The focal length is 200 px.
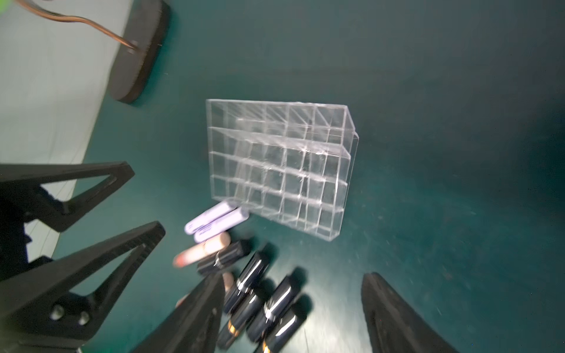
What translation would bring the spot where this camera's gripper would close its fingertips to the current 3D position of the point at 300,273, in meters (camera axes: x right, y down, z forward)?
(0.012, 0.053, 0.122)

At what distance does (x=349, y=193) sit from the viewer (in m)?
0.205

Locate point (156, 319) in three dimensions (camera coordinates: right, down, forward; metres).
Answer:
(-0.201, 0.209, 0.300)

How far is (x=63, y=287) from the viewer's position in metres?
0.102

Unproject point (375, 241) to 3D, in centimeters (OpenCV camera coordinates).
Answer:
(8.2, 6.1, 18.8)

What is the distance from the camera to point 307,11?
26.0 cm

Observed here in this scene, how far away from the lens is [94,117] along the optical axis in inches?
19.68

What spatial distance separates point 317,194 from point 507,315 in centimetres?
16.6

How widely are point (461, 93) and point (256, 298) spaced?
0.273 m

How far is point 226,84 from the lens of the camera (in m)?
0.307

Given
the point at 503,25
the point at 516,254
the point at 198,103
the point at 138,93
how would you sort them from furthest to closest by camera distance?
the point at 138,93, the point at 198,103, the point at 503,25, the point at 516,254

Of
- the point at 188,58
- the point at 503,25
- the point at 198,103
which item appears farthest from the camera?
the point at 188,58

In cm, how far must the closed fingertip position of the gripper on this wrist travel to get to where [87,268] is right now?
11.3

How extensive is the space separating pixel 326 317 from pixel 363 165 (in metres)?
0.147

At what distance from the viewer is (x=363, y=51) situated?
21.9cm

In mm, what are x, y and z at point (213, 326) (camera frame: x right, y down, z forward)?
(-33, 62, 86)

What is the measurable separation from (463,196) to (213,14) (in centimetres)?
43.2

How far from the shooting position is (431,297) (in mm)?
164

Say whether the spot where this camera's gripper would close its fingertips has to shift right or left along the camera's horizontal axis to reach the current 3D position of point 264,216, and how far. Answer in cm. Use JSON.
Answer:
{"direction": "left", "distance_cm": 2.9}

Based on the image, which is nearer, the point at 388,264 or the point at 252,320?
the point at 388,264

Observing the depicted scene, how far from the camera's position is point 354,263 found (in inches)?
7.63

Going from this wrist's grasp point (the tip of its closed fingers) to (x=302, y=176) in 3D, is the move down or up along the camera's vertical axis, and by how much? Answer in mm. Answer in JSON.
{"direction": "up", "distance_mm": 46}

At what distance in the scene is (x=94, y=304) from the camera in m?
0.125

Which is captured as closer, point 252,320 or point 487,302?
point 487,302

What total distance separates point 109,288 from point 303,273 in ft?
0.531

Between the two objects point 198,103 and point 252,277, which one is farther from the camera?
point 198,103

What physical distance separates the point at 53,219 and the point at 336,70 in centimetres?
29.0
